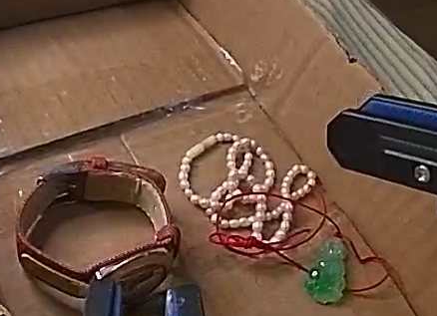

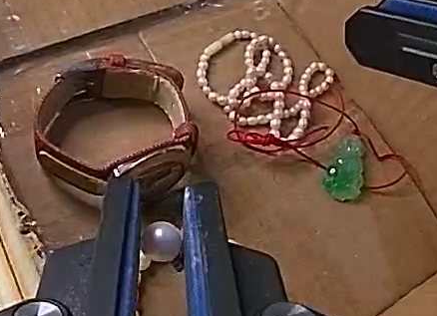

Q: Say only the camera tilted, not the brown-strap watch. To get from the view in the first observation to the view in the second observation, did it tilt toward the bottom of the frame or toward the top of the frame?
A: toward the bottom of the frame
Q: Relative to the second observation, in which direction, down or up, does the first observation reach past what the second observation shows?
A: up
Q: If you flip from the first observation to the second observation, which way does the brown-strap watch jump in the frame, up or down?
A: up
